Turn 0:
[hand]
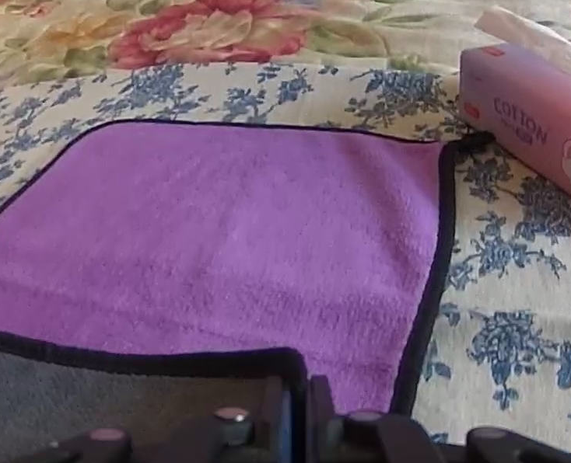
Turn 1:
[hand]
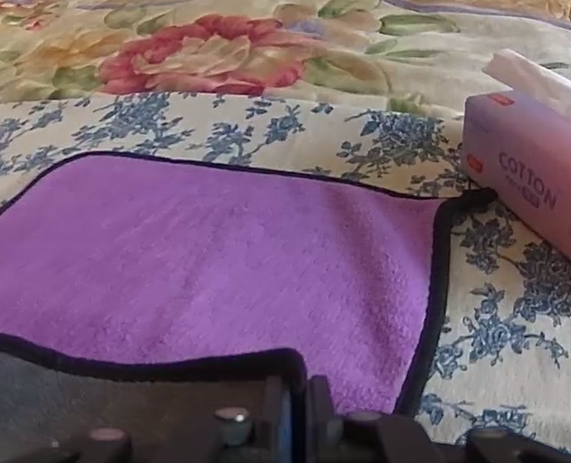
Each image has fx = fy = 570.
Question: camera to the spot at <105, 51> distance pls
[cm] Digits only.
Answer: 70.3

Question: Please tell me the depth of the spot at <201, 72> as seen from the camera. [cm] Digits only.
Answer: 60.9

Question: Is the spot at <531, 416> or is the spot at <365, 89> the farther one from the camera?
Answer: spot at <365, 89>

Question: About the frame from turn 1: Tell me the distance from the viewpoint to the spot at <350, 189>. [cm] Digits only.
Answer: 34.7

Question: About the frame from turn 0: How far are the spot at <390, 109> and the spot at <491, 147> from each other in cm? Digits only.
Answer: 9.0

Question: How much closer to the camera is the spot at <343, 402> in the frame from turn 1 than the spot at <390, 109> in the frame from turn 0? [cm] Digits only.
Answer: 21.2

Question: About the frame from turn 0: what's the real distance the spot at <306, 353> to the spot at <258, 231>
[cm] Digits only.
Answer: 9.0

